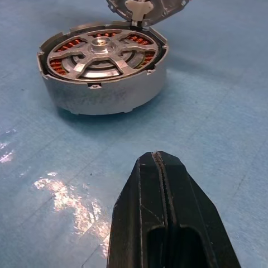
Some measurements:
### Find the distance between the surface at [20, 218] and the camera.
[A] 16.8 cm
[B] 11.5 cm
[B] 11.5 cm

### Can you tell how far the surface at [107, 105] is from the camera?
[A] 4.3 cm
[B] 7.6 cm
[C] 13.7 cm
[C] 13.7 cm

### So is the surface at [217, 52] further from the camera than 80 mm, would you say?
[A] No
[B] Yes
[B] Yes

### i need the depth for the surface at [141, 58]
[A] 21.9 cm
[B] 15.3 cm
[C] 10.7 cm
[B] 15.3 cm

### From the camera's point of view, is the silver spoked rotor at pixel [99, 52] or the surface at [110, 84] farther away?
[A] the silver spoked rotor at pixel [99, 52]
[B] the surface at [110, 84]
[A] the silver spoked rotor at pixel [99, 52]

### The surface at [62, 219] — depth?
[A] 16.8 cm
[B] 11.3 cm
[B] 11.3 cm

